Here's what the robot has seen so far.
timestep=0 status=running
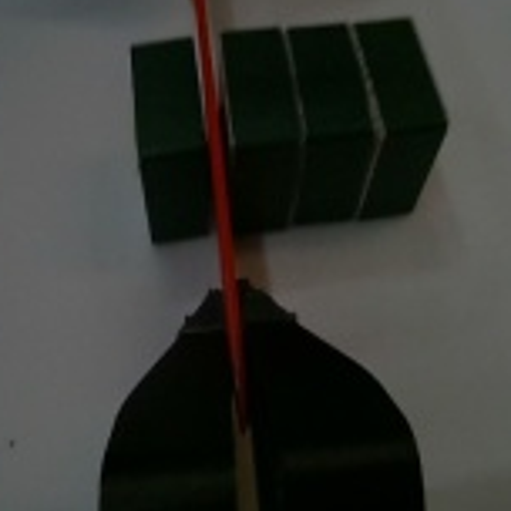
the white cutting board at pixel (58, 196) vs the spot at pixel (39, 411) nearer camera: The spot at pixel (39, 411)
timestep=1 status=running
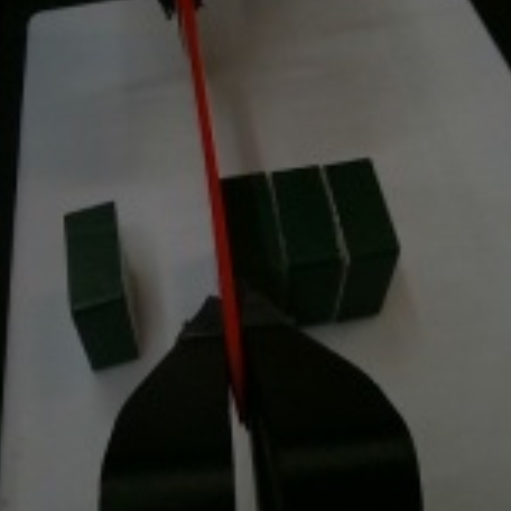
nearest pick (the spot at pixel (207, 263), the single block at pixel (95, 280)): The single block at pixel (95, 280)
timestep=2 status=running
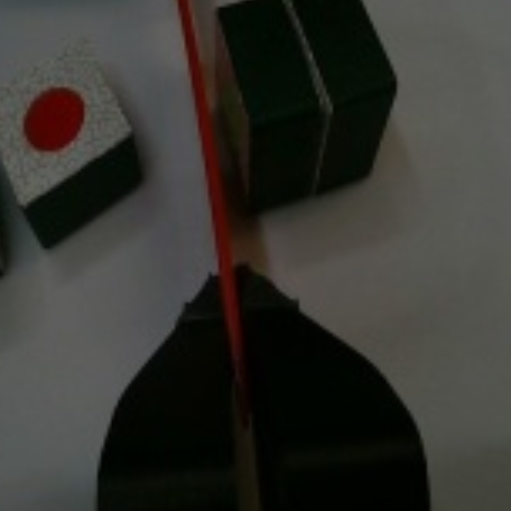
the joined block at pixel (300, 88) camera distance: 12.7 centimetres
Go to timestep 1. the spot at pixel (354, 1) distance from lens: 31.2 centimetres
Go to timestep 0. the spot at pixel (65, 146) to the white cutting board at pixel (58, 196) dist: 1.7 centimetres
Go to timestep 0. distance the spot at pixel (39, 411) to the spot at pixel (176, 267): 5.3 centimetres
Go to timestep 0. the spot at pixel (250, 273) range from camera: 16.8 centimetres
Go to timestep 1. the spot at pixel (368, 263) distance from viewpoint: 19.1 centimetres
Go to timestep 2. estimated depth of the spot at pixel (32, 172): 13.3 centimetres
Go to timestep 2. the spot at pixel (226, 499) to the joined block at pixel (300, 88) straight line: 7.9 centimetres
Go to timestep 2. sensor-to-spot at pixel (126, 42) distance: 17.1 centimetres
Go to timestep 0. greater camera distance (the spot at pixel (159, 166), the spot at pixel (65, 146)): The spot at pixel (65, 146)
